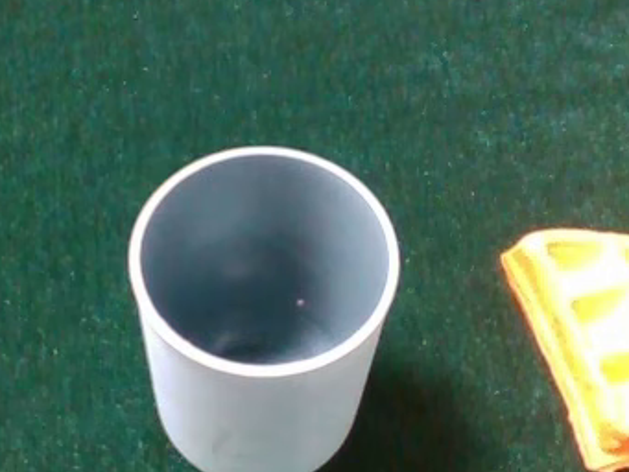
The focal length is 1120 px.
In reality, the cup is 6.8 cm wide.
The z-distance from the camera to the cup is 38.0 cm.
